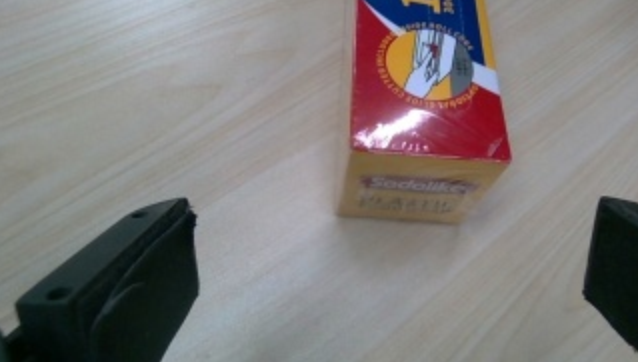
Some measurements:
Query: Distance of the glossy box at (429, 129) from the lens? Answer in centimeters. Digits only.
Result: 13.8
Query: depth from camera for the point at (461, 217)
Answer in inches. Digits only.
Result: 6.7
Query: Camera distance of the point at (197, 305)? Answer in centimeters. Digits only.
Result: 15.9
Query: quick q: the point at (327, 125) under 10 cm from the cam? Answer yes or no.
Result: No.
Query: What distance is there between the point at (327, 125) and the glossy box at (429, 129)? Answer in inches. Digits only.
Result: 2.7
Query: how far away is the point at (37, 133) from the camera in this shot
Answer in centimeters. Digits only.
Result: 18.6
